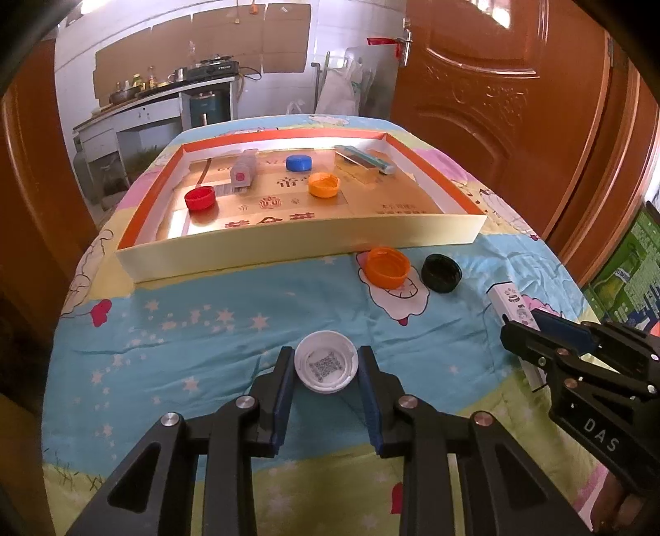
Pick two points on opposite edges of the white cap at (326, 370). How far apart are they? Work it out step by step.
Real span ~ 3.1 cm
Edge pixels: (326, 330), (326, 394)
Span in the image = 394 - 330 = 64 px
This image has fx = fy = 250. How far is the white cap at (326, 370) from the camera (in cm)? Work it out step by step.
Depth = focal length * real span / span in the image = 250 * 3.1 / 64 = 12.1 cm
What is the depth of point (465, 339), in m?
0.14
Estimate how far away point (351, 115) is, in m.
1.19
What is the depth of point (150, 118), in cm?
100.3
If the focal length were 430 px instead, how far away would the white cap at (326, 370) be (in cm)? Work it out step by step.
Depth = focal length * real span / span in the image = 430 * 3.1 / 64 = 20.8 cm
